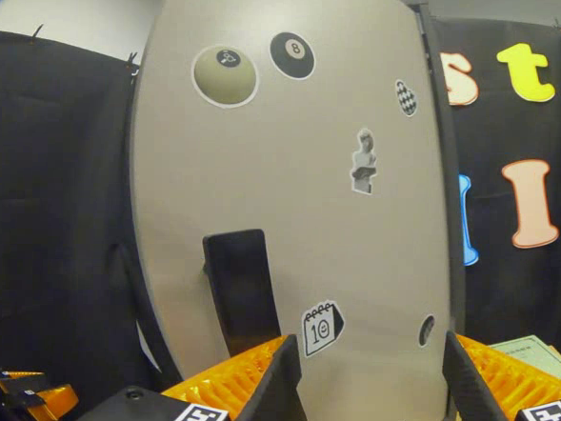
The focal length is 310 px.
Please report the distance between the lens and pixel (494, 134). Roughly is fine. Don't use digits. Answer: seventy-one centimetres
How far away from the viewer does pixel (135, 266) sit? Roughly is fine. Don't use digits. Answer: seventy-eight centimetres
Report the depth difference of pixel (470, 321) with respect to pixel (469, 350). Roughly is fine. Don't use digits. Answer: sixty-one centimetres
